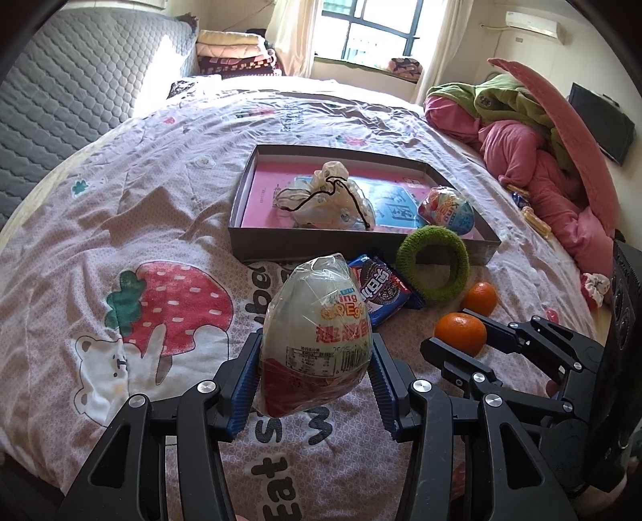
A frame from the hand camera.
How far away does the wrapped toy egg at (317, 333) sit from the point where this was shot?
87 millimeters.
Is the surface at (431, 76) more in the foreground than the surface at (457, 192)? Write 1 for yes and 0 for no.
0
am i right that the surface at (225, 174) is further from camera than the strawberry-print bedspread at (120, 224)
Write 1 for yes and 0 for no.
1
